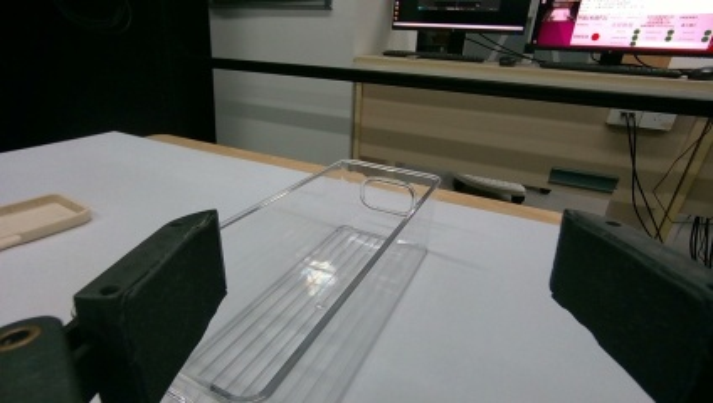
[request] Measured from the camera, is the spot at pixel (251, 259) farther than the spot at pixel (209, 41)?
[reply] no
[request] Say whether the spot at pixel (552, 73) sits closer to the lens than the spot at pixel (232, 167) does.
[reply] no
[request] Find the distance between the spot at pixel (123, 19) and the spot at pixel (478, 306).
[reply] 5.4 feet
